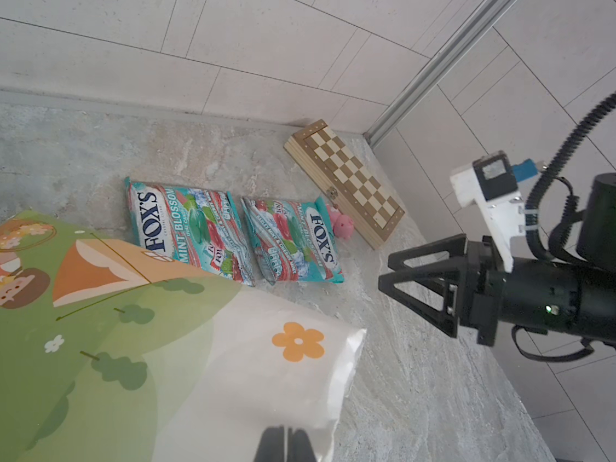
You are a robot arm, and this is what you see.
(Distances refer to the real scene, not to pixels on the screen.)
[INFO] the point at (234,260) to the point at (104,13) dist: 12.3 in
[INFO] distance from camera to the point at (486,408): 24.4 in
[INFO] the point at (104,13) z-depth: 16.1 in
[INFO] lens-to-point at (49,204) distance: 14.3 in
